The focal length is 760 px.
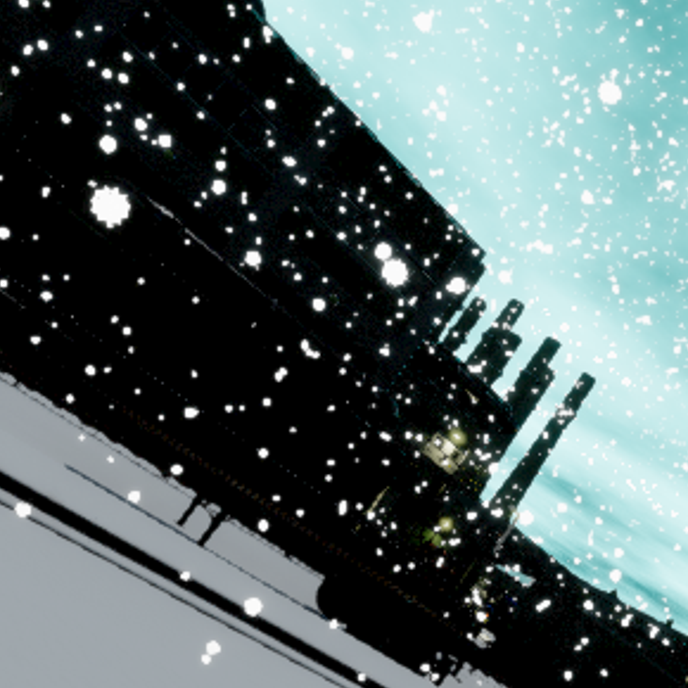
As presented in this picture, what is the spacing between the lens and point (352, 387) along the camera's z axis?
31177mm

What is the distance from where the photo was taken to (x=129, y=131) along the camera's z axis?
29239mm

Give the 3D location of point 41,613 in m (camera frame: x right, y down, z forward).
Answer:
(-2.68, 2.47, 7.02)

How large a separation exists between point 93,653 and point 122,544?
12.5ft

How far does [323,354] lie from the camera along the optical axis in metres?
30.5

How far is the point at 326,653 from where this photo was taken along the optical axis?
38.4ft

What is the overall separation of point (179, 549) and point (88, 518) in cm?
232

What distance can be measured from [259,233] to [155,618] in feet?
75.6

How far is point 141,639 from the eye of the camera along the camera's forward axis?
7.97 meters

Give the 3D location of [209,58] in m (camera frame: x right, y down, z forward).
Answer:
(-4.55, -10.11, 30.08)

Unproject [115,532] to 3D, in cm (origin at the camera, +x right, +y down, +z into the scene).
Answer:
(-302, 261, 1053)

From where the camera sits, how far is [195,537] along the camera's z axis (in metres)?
17.8

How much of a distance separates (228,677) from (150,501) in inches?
393

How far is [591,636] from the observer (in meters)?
19.2

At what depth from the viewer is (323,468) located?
1065 inches

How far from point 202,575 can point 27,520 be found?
2.88m

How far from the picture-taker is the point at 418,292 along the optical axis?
3380 centimetres
